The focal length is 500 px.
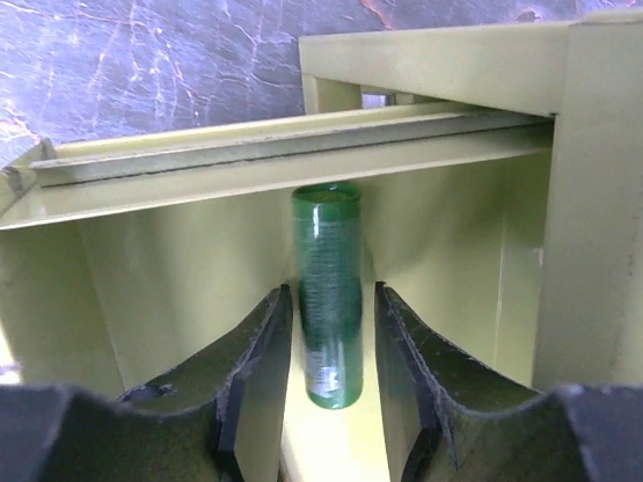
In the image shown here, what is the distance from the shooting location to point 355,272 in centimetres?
13.8

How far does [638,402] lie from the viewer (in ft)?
0.10

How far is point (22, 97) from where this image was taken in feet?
0.59

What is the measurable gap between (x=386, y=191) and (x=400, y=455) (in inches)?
3.20

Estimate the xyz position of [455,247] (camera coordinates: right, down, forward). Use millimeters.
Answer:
(43, 2, 159)

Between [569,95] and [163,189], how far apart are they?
6.7 centimetres

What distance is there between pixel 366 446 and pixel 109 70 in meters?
0.17

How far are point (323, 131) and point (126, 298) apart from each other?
0.07 meters

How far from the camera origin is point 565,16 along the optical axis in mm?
241

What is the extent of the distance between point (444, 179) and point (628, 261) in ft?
0.27

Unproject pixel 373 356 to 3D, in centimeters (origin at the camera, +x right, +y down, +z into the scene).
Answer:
(1.7, 3.8, 16.6)

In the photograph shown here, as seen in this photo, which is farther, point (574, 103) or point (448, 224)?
point (448, 224)

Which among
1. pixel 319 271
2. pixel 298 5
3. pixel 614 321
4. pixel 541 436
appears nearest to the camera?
pixel 541 436

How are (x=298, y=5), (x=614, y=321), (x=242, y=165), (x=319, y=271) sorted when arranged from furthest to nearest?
(x=298, y=5) → (x=319, y=271) → (x=242, y=165) → (x=614, y=321)

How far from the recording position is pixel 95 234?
0.13 m

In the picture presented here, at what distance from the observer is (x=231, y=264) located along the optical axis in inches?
5.65

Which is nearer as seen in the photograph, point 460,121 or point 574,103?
point 574,103

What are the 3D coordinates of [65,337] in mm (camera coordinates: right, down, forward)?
(-52, 20, 103)

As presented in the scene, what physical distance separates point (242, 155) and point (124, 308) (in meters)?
0.07

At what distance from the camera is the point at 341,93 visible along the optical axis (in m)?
0.18

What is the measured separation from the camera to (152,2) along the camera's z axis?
184mm

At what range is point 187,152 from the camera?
92 mm
